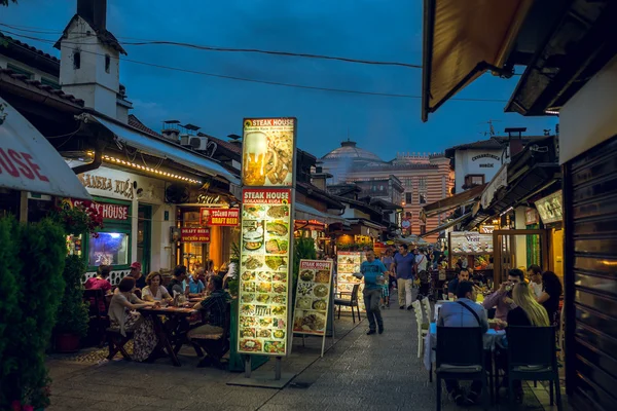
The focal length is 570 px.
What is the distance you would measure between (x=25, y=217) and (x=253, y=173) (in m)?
3.09

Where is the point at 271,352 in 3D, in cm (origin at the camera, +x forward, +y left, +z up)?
(789, 50, -204)

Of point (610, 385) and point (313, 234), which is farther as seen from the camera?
point (313, 234)

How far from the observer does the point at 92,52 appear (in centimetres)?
1160

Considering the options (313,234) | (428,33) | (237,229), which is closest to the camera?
(428,33)

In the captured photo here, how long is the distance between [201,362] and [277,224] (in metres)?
2.59

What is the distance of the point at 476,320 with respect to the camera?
679 cm

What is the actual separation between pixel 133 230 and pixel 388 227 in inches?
1548

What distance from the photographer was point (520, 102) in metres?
5.88

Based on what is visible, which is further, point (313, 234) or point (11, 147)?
point (313, 234)

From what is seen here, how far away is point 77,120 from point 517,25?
6.79m

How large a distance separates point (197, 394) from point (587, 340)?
4.62m

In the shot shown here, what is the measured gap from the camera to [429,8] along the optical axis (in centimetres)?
354

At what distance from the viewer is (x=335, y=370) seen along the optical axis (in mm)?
8703

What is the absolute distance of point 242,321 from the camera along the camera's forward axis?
8000 millimetres

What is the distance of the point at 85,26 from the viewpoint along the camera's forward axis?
38.9 ft

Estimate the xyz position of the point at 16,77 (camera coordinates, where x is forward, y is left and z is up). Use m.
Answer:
(7.29, 3.72, 1.63)

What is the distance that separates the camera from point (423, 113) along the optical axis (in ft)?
18.8

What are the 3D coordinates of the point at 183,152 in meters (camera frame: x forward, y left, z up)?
(11.49, 2.52, 1.07)

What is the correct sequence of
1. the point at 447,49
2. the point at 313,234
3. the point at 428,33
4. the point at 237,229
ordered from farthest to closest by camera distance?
the point at 313,234
the point at 237,229
the point at 447,49
the point at 428,33

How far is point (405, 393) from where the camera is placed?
7.32 meters

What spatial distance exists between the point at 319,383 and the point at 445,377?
206 centimetres

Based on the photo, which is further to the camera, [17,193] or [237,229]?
[237,229]
